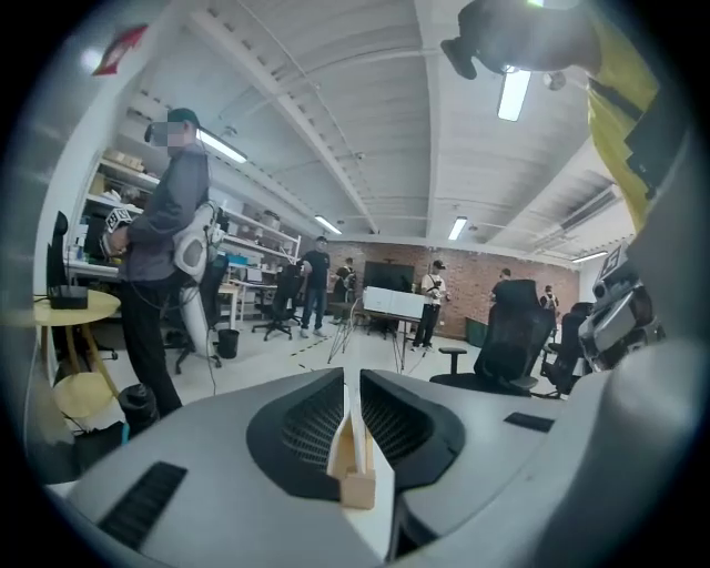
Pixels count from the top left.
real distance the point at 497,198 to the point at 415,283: 2.88 m.
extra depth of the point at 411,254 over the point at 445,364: 2.37 m.
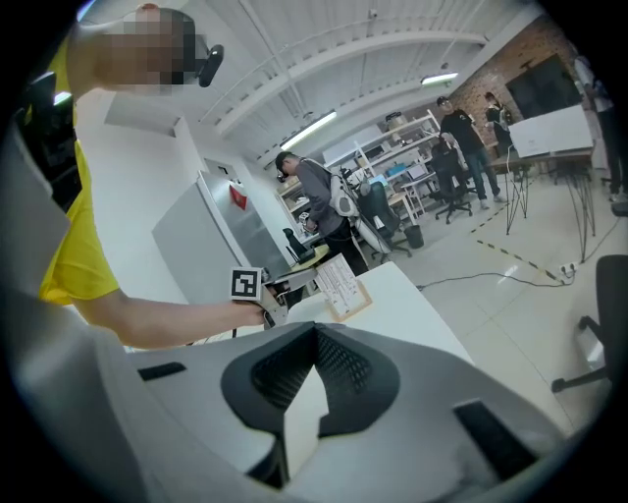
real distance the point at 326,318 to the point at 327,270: 0.15 m.
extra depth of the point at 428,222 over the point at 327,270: 1.89 m.
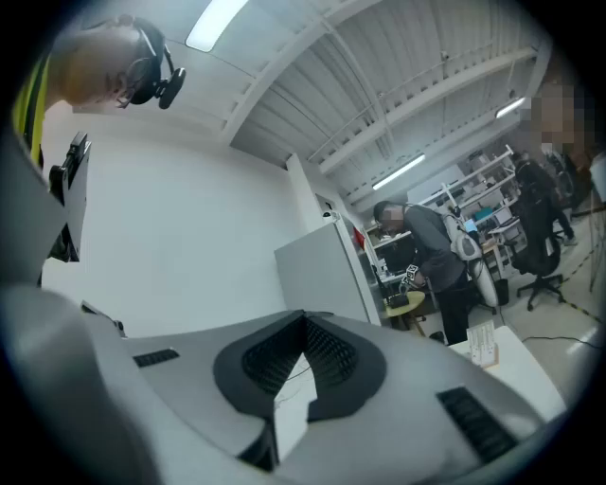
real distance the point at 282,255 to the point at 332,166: 1.78 m.
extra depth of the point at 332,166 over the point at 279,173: 0.32 m.
